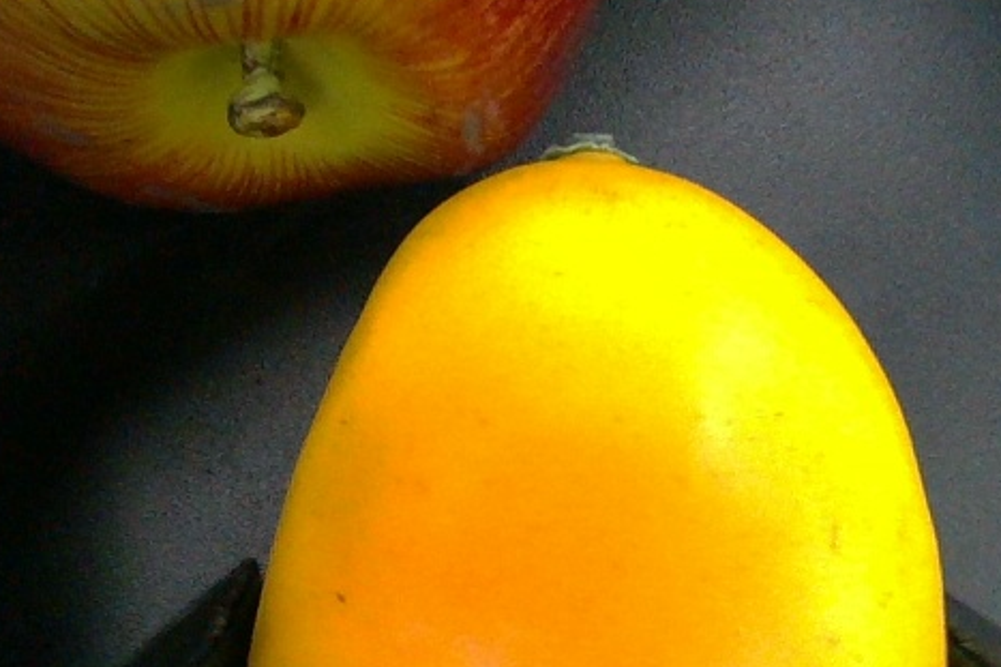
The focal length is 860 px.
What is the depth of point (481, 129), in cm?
8.0
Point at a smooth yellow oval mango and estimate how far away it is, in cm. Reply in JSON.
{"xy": [590, 554], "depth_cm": 6.6}
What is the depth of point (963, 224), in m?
0.127
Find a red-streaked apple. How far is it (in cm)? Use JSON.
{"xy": [202, 16], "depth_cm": 6.2}
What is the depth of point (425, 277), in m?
0.077
